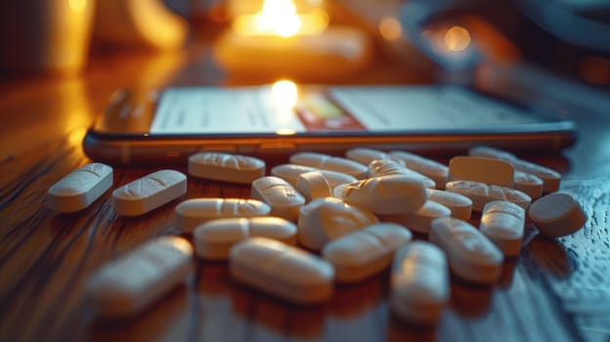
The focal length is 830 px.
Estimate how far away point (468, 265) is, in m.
0.150
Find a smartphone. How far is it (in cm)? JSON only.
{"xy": [318, 120], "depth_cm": 23.3}
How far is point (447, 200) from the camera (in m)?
0.176
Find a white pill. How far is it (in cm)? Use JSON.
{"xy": [282, 271], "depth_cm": 14.2}
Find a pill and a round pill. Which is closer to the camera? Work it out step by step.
Pill: pixel (139, 277), depth ≈ 13.9 cm
Round pill: pixel (557, 215), depth ≈ 16.9 cm
Comparison: 13.9 < 16.9
Closer: pill
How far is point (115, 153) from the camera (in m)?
0.204
